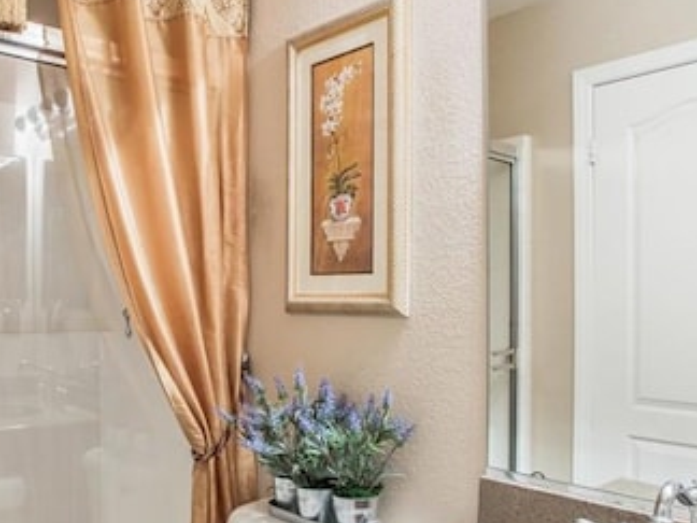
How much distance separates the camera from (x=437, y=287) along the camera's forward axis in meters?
1.28

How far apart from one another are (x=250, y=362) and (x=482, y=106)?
83cm

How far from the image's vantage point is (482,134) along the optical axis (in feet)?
4.04

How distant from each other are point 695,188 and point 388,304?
551mm

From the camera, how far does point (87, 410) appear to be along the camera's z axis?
1967 mm

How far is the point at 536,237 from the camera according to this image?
1.19 metres

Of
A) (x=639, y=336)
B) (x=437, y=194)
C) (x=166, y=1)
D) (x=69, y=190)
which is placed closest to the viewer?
(x=639, y=336)

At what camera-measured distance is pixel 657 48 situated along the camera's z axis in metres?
1.09

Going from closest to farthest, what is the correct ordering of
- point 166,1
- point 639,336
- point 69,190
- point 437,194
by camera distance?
point 639,336
point 437,194
point 166,1
point 69,190

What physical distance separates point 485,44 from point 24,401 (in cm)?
160

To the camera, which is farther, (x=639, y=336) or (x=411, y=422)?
(x=411, y=422)

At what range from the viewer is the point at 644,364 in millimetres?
1069

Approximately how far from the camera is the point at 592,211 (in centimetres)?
114

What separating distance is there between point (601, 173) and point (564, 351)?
0.98ft

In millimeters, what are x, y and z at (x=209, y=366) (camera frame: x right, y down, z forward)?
(-333, 253, 1543)

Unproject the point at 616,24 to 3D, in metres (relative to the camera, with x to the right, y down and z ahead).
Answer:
(0.42, -0.37, 1.14)

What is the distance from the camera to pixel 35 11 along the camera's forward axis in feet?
7.08

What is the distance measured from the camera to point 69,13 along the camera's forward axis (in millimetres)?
1430

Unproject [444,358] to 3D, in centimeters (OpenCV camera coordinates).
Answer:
(17, 18, 126)

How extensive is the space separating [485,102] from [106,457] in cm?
150

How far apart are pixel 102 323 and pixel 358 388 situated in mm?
913

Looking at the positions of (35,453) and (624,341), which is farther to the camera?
(35,453)

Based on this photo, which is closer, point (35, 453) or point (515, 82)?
point (515, 82)
